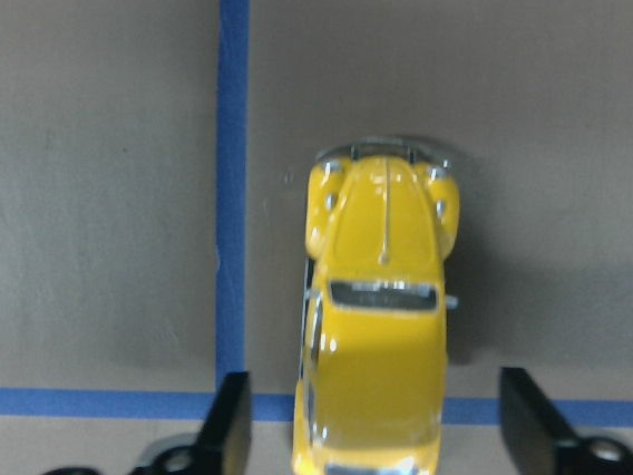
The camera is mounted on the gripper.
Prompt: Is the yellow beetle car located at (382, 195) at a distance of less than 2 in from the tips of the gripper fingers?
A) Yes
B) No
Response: B)

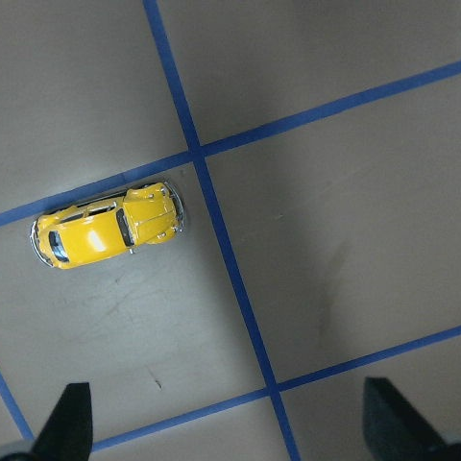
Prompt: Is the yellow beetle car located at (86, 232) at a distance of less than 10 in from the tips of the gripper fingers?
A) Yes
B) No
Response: A)

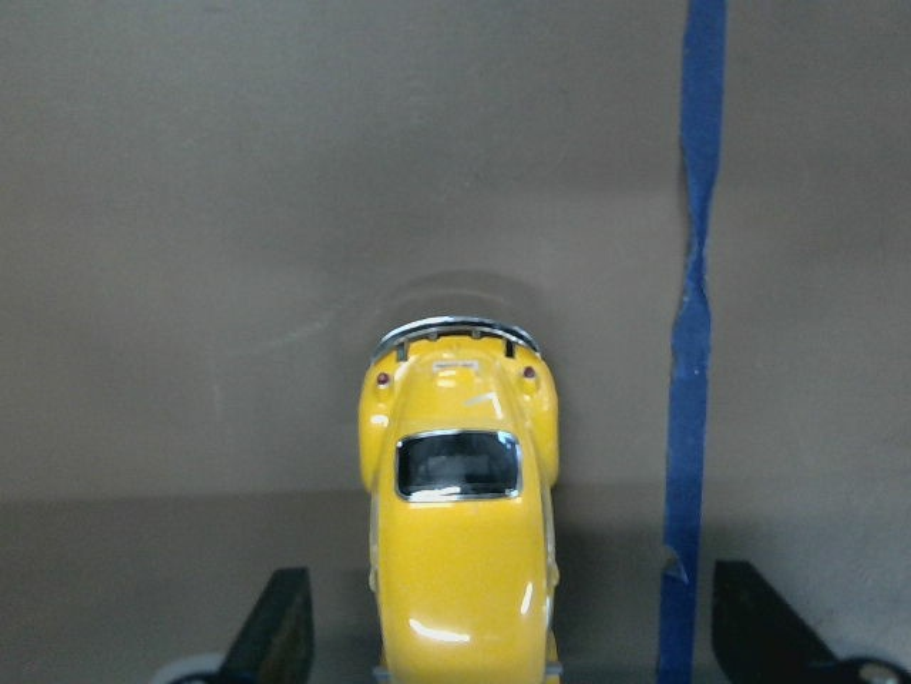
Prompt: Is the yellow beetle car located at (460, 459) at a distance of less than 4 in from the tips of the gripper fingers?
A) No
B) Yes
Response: B)

